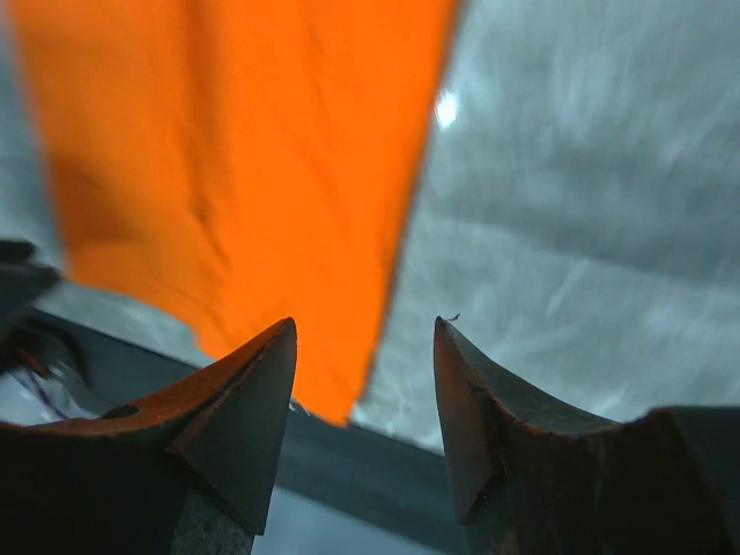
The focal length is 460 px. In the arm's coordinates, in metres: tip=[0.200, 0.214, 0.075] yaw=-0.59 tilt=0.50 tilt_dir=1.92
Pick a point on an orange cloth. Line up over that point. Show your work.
Orange cloth: pixel (232, 143)
Spot straight below the gripper: (424, 246)
Gap right in the picture ≈ -0.088 m
Gap up in the picture ≈ 0.036 m
Picture right, in the arm's axes = (cos(yaw), sin(yaw)) = (cos(-0.59), sin(-0.59)) = (0.831, -0.556)
Picture up, in the arm's axes = (-sin(yaw), cos(yaw)) = (0.556, 0.831)
Move = gap right · picture right + gap up · picture up = -0.088 · (0.831, -0.556) + 0.036 · (0.556, 0.831) = (-0.053, 0.079) m
Goal = tip + move = (0.200, 0.214) + (-0.053, 0.079) = (0.147, 0.293) m
Distance to move = √((-0.053)² + 0.079²) = 0.095 m
Already lined up (within 0.02 m)? 0.095 ≥ 0.02, so no
